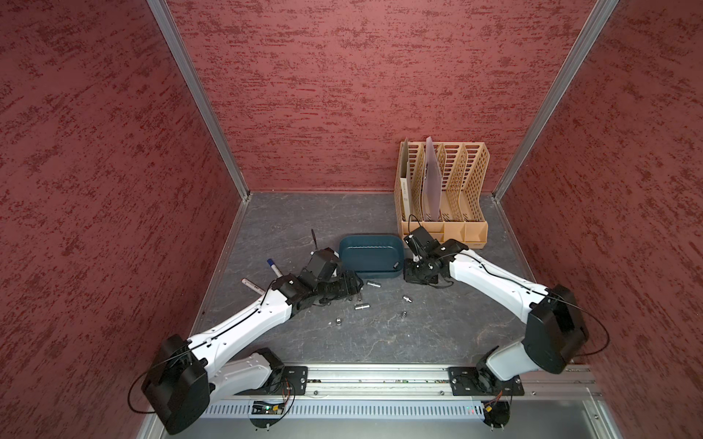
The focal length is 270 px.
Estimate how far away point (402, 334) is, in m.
0.840
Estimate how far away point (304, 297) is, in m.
0.573
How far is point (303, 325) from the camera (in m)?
0.858
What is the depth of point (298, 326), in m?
0.855
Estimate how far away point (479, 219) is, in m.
1.064
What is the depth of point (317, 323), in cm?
85.7
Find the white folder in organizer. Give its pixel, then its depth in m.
(405, 187), 0.883 m
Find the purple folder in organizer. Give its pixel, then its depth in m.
(431, 208), 1.171 m
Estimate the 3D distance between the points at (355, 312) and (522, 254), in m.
0.735
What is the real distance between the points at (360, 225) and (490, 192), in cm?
66.2
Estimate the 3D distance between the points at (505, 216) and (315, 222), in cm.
86.2
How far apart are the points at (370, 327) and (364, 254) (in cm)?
27.7
